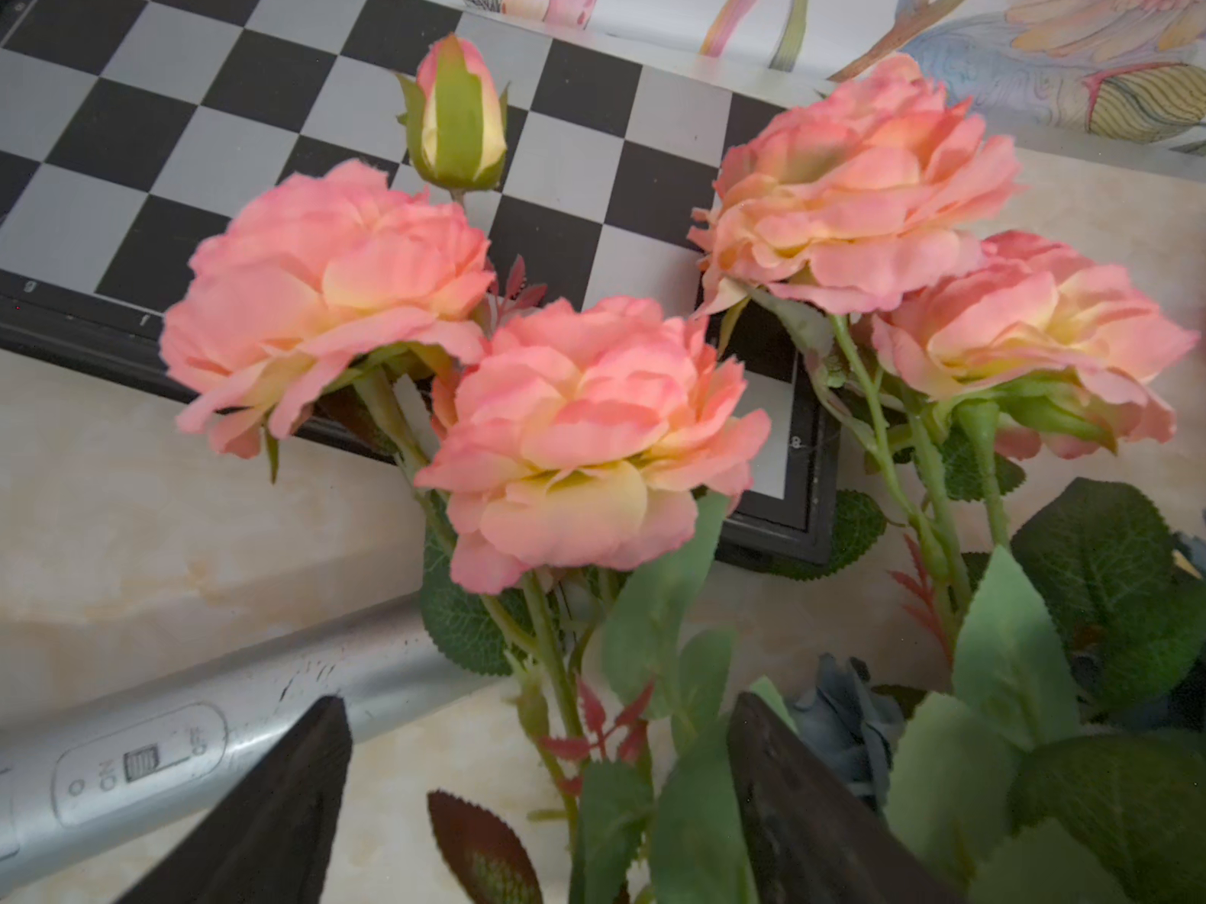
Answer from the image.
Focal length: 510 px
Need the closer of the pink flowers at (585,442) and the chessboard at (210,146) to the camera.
The pink flowers.
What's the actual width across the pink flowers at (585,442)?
Somewhere near 6.1 cm.
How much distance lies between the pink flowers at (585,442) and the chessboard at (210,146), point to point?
Looks like 16.7 cm.
